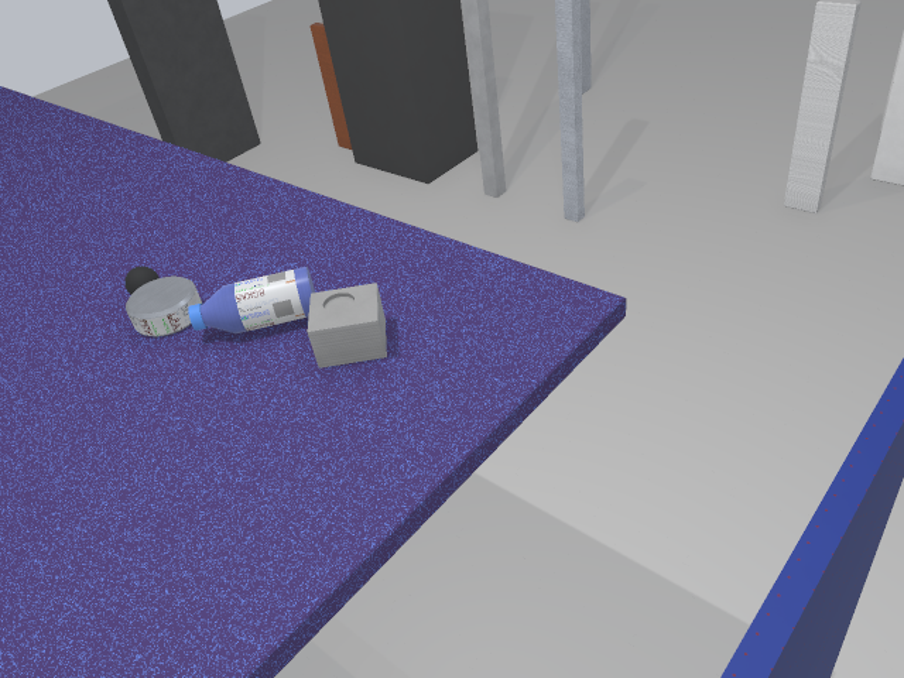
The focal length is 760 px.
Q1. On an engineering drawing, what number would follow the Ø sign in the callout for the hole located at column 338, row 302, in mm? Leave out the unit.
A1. 36

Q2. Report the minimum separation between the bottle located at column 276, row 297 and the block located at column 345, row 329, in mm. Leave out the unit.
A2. 10

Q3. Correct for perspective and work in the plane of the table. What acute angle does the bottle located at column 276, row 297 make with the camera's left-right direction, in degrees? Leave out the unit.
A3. 13

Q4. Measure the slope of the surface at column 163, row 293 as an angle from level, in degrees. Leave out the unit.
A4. 0

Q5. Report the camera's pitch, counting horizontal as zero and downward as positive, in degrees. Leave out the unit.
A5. 39

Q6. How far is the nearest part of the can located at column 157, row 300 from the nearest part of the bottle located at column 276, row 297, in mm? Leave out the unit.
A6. 19

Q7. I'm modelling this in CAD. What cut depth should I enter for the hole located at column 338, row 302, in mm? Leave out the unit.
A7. 5

